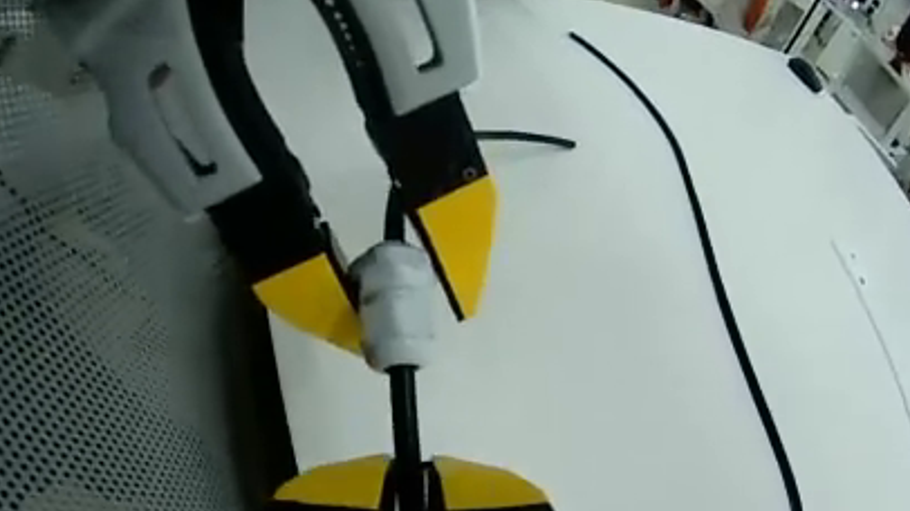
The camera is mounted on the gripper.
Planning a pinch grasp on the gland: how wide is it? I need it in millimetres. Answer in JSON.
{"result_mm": 19}

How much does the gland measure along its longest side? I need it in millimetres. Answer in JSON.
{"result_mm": 32}

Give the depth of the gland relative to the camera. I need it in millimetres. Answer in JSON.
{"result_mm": 114}

